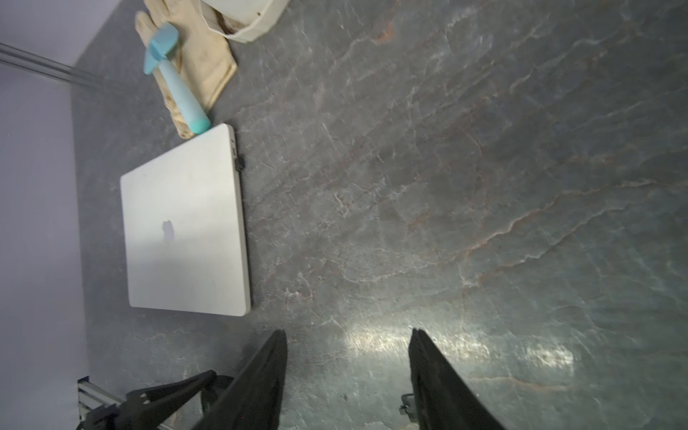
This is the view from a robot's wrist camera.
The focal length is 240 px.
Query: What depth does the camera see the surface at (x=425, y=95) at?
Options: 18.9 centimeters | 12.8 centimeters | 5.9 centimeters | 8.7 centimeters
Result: 18.9 centimeters
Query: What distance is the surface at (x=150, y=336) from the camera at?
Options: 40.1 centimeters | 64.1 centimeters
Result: 40.1 centimeters
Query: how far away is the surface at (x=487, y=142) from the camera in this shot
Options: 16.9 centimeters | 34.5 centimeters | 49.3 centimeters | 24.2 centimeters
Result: 16.9 centimeters
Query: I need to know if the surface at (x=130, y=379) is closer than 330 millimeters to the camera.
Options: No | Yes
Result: No
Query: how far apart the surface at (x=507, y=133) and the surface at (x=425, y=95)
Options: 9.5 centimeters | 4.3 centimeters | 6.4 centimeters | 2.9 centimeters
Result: 6.4 centimeters
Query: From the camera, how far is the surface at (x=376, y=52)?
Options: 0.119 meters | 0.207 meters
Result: 0.207 meters
